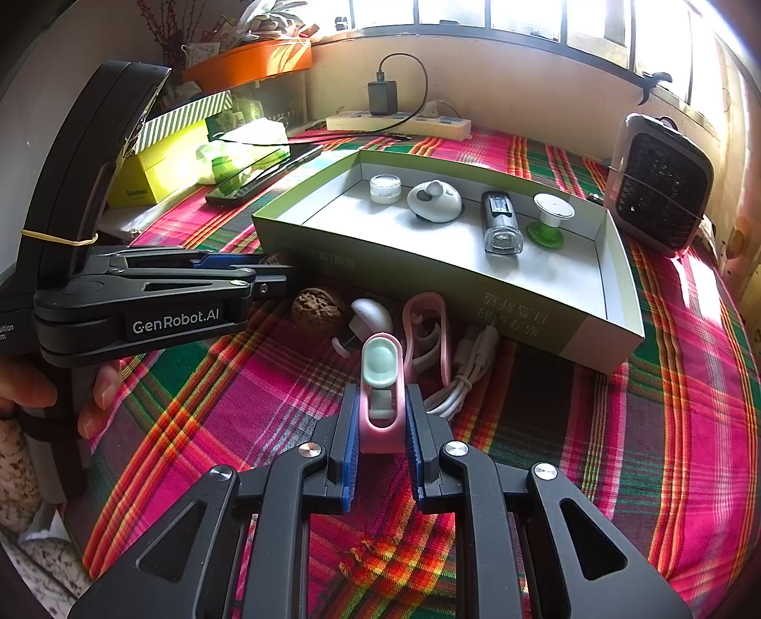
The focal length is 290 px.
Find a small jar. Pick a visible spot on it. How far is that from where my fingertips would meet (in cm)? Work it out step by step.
Where the fingertips would meet: at (380, 400), depth ≈ 12.9 cm
Small jar: at (385, 188), depth ≈ 23.0 cm
Forward = object depth − fingertip depth = 23.0 − 12.9 = 10.1 cm
Right of the fingertips ≈ 0.5 cm
Down from the fingertips ≈ -14.7 cm
Distance = √(forward² + right² + down²) = √(10.1² + 0.5² + (-14.7)²) = 17.8 cm
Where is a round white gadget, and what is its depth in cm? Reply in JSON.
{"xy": [434, 201], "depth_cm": 21.1}
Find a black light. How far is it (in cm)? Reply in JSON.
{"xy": [500, 224], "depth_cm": 18.1}
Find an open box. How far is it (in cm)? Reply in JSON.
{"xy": [614, 295], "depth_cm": 14.5}
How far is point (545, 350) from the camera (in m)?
0.136
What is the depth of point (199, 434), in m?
0.121
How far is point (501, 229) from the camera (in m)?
0.180
